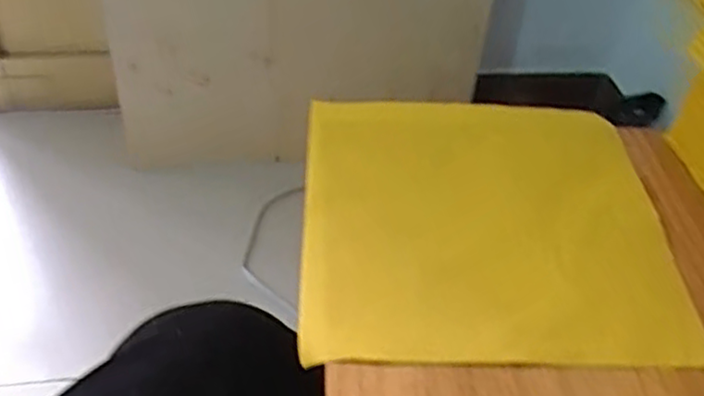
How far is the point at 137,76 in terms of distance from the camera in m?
1.17

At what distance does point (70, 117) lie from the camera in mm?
1295

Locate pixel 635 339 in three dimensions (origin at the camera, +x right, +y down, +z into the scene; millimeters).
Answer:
(204, 102, 496)

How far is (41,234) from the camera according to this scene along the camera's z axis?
4.144ft

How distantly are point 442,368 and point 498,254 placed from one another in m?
0.11

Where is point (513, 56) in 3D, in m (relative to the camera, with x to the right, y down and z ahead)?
(0.316, -0.275, 1.344)

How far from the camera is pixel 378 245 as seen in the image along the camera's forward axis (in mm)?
540

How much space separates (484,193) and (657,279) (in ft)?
0.50

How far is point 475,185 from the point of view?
1.915 feet

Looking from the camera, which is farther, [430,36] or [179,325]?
[430,36]

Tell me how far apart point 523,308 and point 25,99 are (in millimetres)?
1137

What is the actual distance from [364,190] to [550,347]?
0.622ft

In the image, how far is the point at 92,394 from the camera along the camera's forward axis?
50.9 centimetres

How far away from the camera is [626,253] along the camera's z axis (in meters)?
0.55

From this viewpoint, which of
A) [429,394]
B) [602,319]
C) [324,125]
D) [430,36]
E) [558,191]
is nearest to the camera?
[429,394]

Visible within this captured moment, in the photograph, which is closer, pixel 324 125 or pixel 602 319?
pixel 602 319

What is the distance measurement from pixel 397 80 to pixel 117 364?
2.740 feet

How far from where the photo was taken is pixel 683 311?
51.8 cm

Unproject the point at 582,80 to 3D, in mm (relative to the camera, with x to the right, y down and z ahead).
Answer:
(458, -234, 1363)

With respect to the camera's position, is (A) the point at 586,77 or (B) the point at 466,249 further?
(A) the point at 586,77

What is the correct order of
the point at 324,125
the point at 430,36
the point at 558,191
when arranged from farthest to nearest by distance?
the point at 430,36, the point at 324,125, the point at 558,191

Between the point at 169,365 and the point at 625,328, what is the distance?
340 mm

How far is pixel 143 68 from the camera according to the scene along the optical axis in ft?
3.83
